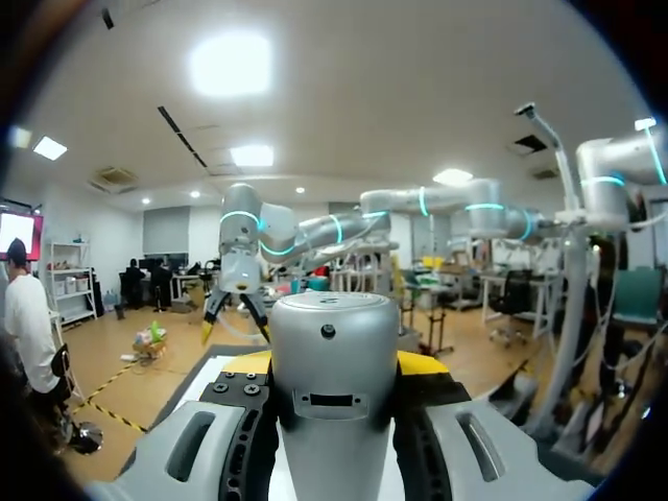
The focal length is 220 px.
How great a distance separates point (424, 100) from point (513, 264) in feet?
8.998

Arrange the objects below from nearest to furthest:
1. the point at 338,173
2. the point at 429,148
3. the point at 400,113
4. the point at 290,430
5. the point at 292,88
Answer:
the point at 290,430 < the point at 292,88 < the point at 400,113 < the point at 429,148 < the point at 338,173

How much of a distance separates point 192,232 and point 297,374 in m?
5.503

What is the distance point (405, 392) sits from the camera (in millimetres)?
68

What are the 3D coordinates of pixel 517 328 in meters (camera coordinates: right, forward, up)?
(2.511, 2.261, -0.989)

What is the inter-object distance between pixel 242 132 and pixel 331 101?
1.164 meters

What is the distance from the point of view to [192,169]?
2.922 metres

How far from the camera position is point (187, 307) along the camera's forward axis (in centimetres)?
362.3

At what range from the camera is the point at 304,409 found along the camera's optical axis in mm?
67

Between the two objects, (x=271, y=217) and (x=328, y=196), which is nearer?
(x=271, y=217)

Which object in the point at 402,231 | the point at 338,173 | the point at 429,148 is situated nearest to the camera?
the point at 429,148

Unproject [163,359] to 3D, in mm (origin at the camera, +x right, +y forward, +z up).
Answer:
(-1948, 1672, -1122)

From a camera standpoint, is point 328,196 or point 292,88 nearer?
point 292,88

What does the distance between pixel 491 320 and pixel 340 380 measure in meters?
3.794

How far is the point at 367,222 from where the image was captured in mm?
762

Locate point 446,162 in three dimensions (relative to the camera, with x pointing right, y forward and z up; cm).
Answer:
(179.1, 315.5, 161.3)

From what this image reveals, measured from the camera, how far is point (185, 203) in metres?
4.232

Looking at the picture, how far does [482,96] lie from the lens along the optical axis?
1.402m

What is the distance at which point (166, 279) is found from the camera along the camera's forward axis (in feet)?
12.658

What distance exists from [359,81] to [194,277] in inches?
185.94

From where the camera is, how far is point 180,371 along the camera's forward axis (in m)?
1.558

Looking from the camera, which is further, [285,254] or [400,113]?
[400,113]

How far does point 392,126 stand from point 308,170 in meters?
1.809
